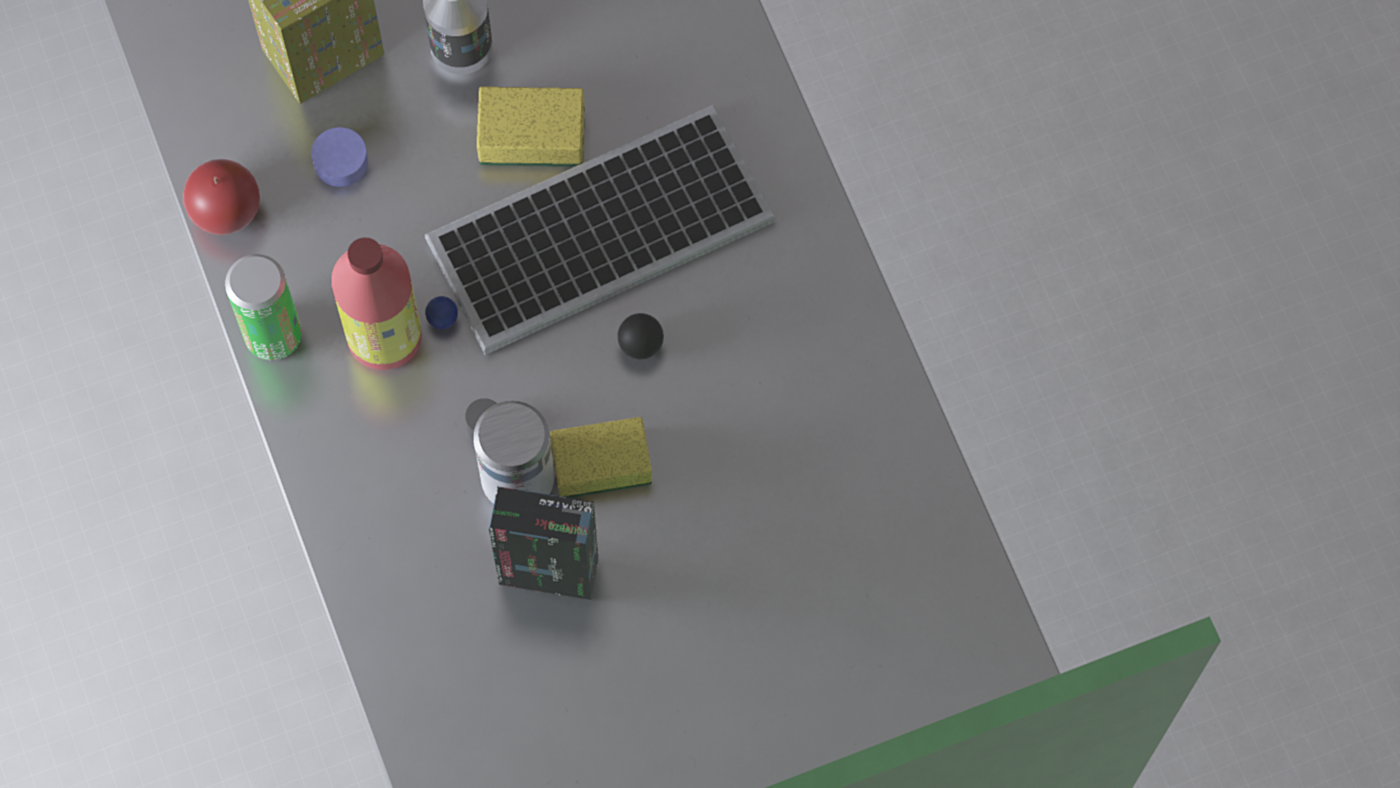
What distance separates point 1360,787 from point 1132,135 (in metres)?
0.85

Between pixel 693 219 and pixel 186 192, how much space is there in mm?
469

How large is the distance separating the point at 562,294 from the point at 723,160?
202 mm

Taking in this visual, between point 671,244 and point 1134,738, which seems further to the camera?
point 671,244

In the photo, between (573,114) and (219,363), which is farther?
(219,363)

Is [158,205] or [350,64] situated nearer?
[350,64]

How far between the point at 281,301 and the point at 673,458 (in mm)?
382

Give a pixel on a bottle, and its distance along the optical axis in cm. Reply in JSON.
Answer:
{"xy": [377, 304], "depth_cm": 273.7}

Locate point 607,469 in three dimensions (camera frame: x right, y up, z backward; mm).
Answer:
(-83, -68, -2804)

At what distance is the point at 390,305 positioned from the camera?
274.3 centimetres

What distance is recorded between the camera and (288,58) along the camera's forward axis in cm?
287.2

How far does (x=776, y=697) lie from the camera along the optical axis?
2.77m

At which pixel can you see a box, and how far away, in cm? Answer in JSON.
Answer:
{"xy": [544, 542], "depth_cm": 265.5}

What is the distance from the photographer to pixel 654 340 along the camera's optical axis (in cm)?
284.5

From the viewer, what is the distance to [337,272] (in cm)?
274.6

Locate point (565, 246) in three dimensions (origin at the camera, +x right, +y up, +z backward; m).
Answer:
(-0.125, 0.137, -2.896)

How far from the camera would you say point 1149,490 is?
3695 millimetres

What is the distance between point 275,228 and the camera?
291.9cm

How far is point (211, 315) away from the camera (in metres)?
3.77
